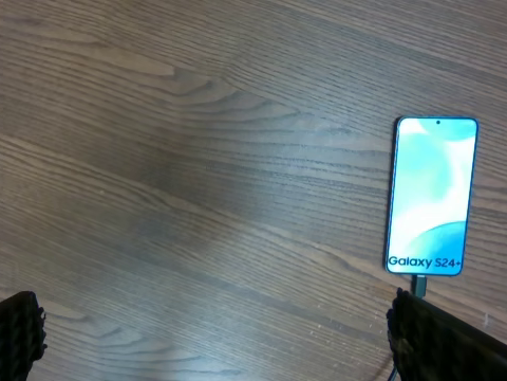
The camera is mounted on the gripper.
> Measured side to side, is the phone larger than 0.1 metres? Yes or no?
no
